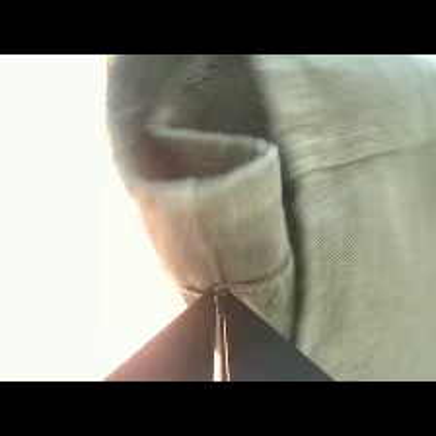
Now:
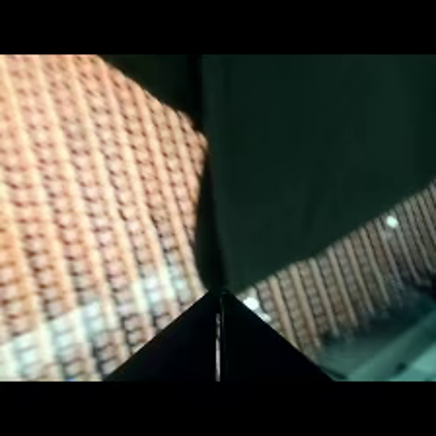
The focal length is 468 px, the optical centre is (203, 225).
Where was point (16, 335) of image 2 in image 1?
out of view
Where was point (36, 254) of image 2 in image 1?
out of view
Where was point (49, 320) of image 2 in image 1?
out of view
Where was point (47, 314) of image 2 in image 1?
out of view
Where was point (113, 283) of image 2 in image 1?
out of view
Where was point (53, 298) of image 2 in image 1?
out of view
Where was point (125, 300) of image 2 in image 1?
out of view
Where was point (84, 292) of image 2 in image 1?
out of view
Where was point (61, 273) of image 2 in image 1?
out of view
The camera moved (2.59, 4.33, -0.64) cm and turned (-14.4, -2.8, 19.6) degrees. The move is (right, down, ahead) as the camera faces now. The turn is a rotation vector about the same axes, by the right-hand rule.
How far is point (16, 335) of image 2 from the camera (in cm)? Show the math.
In image 1: out of view, so can't triangulate
Depth ≈ 21.4 cm
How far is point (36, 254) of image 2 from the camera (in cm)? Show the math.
In image 1: out of view, so can't triangulate
Depth ≈ 21.6 cm
